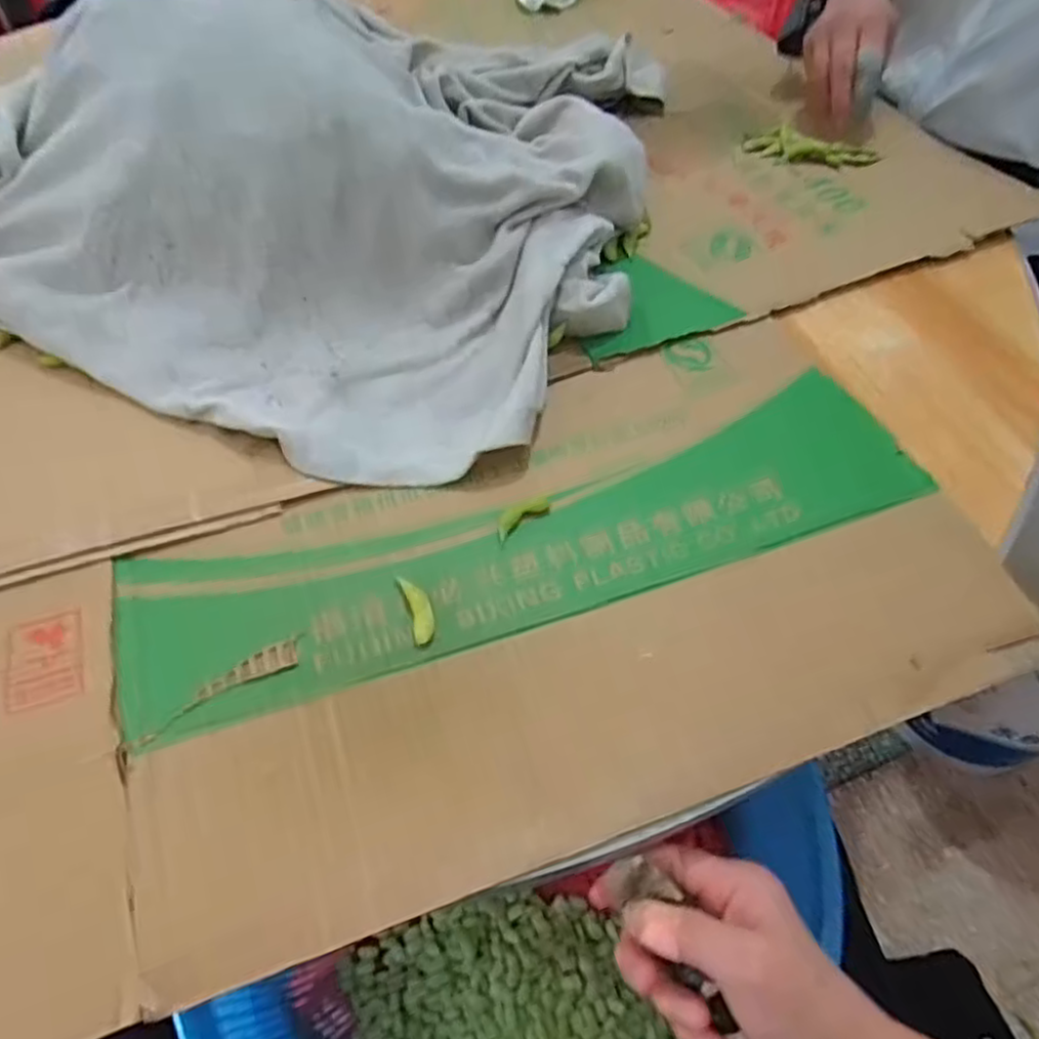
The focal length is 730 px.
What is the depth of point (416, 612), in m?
0.406
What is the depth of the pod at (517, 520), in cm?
45.0
